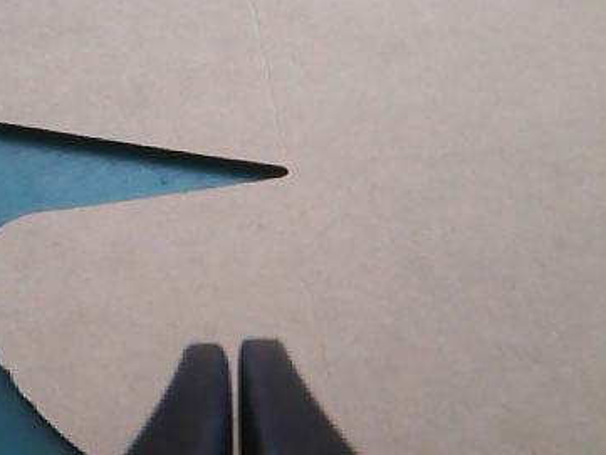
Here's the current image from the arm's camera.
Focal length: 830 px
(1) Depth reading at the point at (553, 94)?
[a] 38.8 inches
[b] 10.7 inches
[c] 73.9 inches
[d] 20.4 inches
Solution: b
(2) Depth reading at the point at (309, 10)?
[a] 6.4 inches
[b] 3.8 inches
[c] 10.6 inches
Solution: c
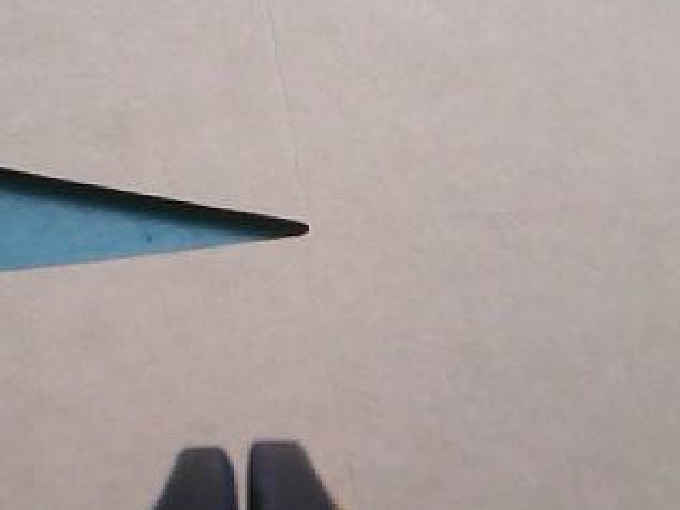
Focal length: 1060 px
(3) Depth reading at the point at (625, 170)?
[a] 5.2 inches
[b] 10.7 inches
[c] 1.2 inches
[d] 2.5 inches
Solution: b
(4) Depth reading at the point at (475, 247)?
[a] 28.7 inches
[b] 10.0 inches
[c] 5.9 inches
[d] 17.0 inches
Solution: b
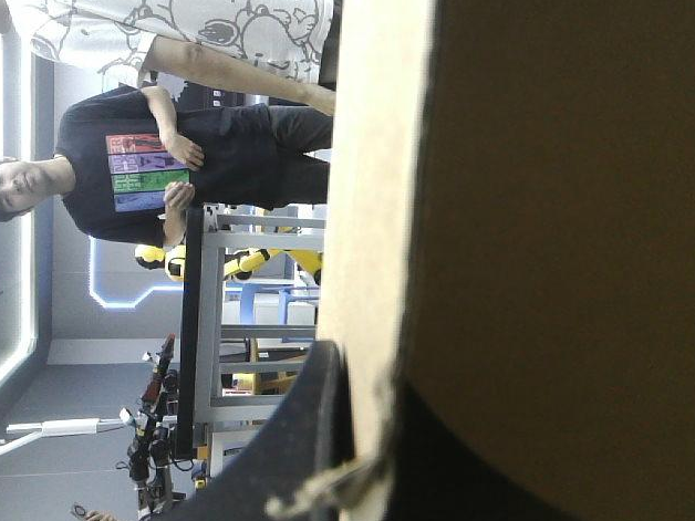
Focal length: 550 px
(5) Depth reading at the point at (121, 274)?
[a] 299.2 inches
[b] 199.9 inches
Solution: b
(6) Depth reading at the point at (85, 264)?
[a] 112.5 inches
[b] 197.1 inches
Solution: b
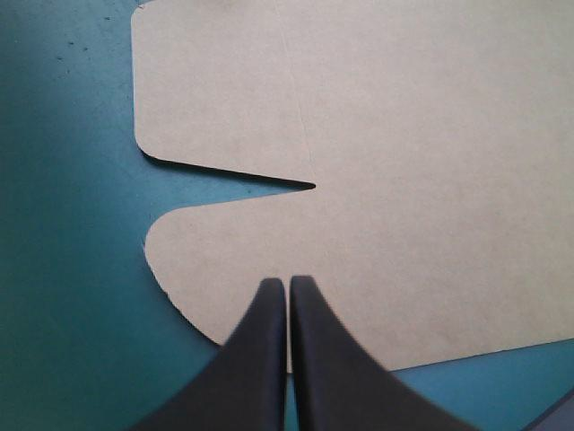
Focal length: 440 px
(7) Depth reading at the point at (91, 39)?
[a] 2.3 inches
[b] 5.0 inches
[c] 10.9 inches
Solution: c
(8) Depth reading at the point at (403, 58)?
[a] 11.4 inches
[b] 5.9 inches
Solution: a
